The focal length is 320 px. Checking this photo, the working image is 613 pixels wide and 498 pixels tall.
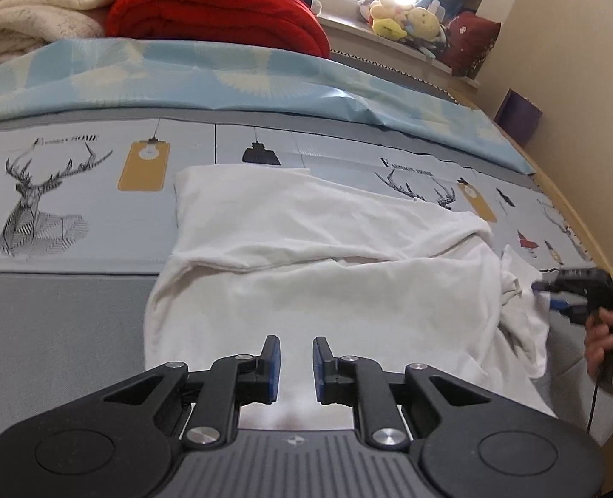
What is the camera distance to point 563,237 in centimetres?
69.2

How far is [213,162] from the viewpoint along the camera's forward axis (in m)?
0.425

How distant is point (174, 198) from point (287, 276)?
180mm

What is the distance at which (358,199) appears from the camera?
1.430 ft

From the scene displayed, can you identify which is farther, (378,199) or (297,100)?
(297,100)

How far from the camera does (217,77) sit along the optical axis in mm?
571

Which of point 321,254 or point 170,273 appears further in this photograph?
point 321,254

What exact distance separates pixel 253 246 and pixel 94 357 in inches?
7.35

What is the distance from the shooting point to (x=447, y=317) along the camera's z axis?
1.020 ft

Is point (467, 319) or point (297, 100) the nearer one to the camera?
point (467, 319)

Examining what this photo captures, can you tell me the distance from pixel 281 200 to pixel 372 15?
1.347m

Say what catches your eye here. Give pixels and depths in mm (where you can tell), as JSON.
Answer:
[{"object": "red blanket", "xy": [221, 16], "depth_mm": 565}, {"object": "light blue quilt", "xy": [221, 81], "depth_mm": 568}, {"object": "bed sheet", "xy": [52, 323], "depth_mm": 212}, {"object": "small white garment", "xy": [328, 275], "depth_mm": 299}, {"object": "cream blanket", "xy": [18, 21]}, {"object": "wall", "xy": [595, 89]}]

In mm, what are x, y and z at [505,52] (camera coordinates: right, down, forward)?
(997, -1003, 1131)

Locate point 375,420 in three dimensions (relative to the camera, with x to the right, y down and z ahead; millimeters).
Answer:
(16, 39, 64)

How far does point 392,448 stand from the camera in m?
0.055

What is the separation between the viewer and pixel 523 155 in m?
0.967

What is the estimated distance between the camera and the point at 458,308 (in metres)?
0.318

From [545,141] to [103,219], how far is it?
1706 millimetres
